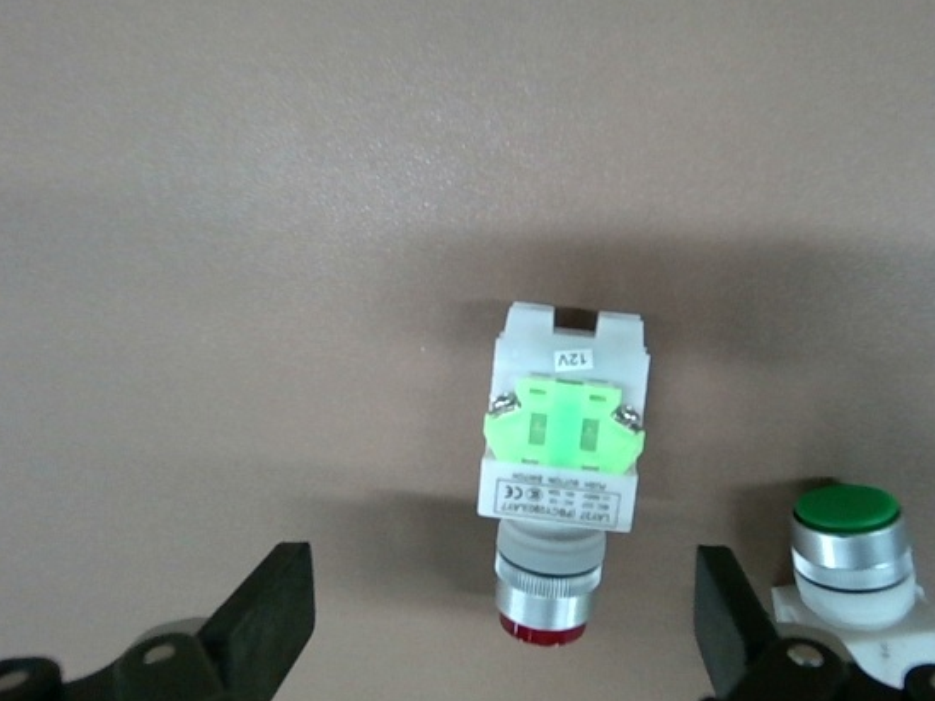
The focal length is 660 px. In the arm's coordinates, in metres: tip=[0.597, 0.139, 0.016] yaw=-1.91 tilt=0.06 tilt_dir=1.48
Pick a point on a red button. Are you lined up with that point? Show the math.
Red button: at (564, 460)
Spot straight below the gripper: (503, 583)
Offset right in the image: about 0.015 m
Offset up in the image: about 0.032 m
Image right, in the arm's axes = (cos(yaw), sin(yaw)) = (cos(-1.91), sin(-1.91)) = (-0.333, -0.943)
Image up, in the arm's axes = (-sin(yaw), cos(yaw)) = (0.943, -0.333)
Move = offset right * image right + offset up * image up = 0.015 * (-0.333, -0.943) + 0.032 * (0.943, -0.333) = (0.025, -0.025) m
Target = tip + move = (0.597, 0.139) + (0.025, -0.025) = (0.622, 0.114) m
Length of the move = sqrt(0.025^2 + (-0.025)^2) = 0.035 m
Lined up (within 0.02 m)? 0.035 >= 0.02, so no
